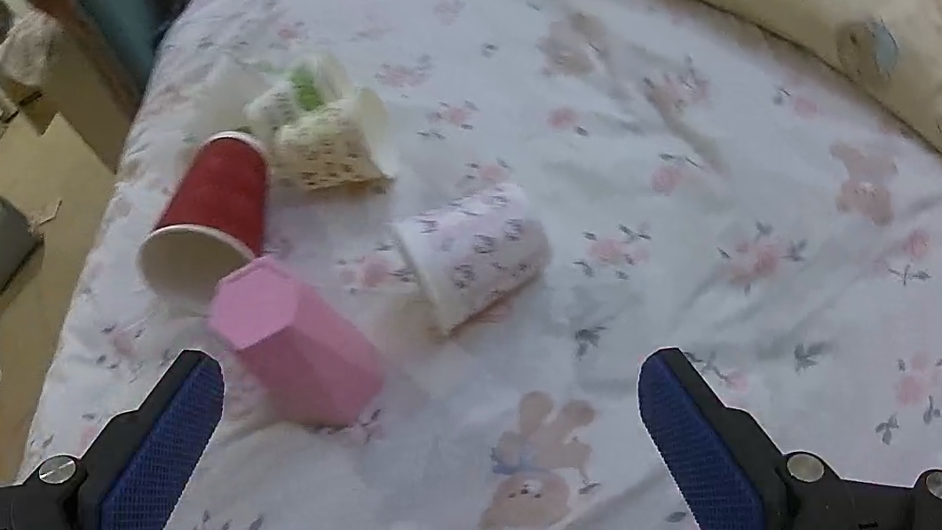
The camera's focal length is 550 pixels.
Width-wise, the cartoon-print cup at column 469, row 252 comes in at 7.2 cm.
